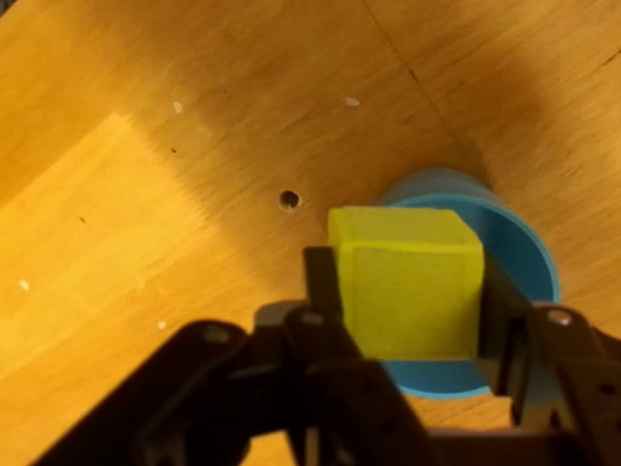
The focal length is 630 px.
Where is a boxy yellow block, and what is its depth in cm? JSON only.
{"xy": [409, 249], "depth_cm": 14.9}
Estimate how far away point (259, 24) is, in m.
0.276
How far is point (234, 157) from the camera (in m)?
0.299
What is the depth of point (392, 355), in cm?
15.3
